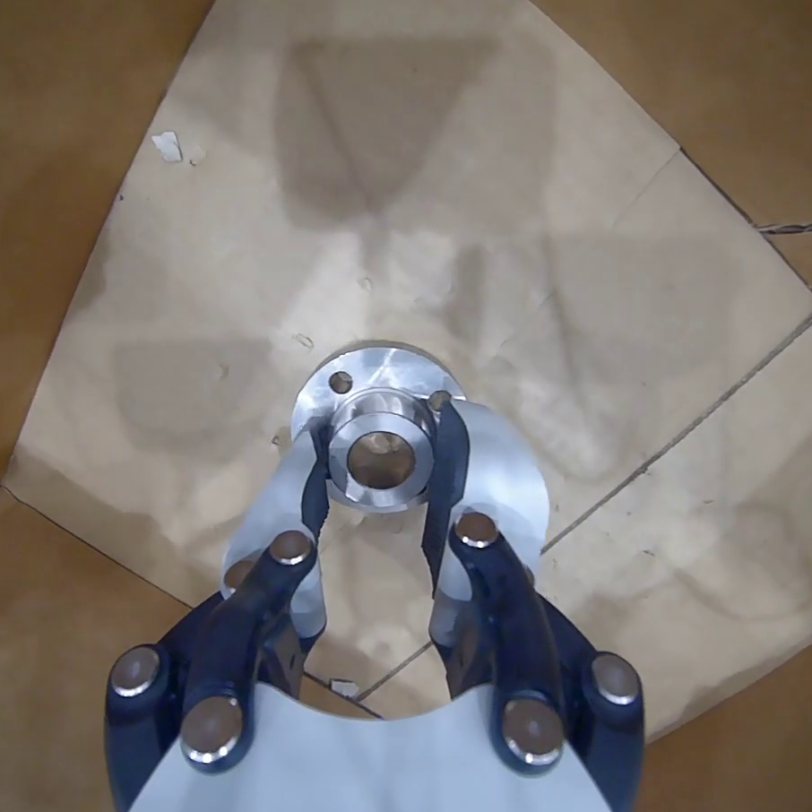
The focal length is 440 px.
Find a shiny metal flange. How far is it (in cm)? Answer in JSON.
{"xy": [376, 444], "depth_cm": 13.6}
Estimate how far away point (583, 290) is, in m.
0.13
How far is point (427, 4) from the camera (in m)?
0.11
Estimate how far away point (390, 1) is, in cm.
10.6
